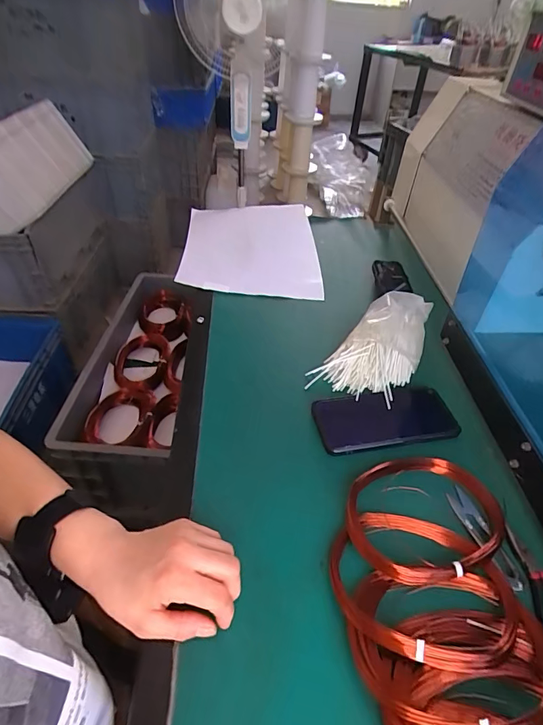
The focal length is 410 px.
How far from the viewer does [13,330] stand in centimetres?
141.6

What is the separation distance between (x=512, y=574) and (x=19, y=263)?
1450mm

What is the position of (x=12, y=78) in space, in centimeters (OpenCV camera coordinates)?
(-87.2, -95.7, 139.4)

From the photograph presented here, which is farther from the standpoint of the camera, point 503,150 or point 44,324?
point 44,324

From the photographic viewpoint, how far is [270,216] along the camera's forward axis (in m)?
0.904

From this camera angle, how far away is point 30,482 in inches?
14.17

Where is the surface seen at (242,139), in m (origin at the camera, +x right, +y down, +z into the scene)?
(-0.114, -0.882, 1.641)

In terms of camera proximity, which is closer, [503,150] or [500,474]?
[500,474]

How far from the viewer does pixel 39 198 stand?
123.3 cm

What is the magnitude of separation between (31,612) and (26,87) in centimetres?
171.6

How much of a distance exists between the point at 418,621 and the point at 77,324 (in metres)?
1.668

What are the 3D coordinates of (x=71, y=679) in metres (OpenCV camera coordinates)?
(-0.124, 0.197, 0.257)

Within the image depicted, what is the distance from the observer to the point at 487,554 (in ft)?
1.236

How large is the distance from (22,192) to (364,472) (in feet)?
4.112

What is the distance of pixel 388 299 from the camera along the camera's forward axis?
63.1 centimetres

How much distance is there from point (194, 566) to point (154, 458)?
46.2 centimetres

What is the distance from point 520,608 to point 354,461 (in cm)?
18.7

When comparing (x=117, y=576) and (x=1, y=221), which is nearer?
(x=117, y=576)

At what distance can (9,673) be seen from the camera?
20.8cm

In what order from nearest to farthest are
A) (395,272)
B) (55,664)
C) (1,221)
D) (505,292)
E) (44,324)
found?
(55,664)
(505,292)
(395,272)
(1,221)
(44,324)

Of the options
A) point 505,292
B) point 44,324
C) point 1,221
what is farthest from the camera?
point 44,324

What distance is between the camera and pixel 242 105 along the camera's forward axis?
153.9 cm

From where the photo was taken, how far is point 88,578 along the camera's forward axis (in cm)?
32.3
